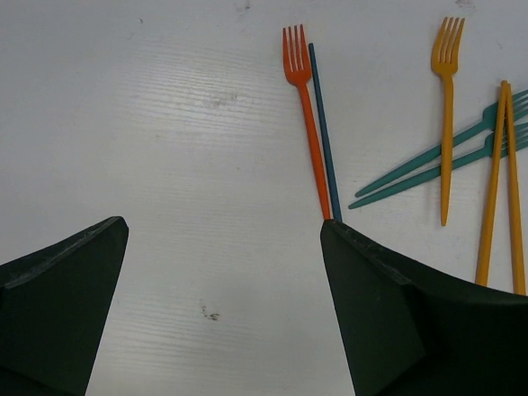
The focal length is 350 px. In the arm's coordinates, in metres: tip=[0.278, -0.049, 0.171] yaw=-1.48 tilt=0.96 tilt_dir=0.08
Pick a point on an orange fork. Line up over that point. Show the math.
Orange fork: pixel (295, 49)
Where the gripper would land: (226, 218)
Offset right in the picture ≈ 0.059 m
Offset up in the picture ≈ 0.147 m
Picture right, in the arm's axes = (cos(yaw), sin(yaw)) = (cos(-1.48), sin(-1.48)) = (0.091, -0.996)
Picture up, in the arm's axes = (-sin(yaw), cos(yaw)) = (0.996, 0.091)
Move = offset right × picture right + offset up × picture up = 0.059 × (0.091, -0.996) + 0.147 × (0.996, 0.091) = (0.152, -0.045) m
Goal = tip + move = (0.278, -0.049) + (0.152, -0.045) = (0.430, -0.094) m
Distance to move = √(0.152² + (-0.045)²) = 0.159 m
Lined up before the move (within 0.02 m)? 0.159 ≥ 0.02, so no
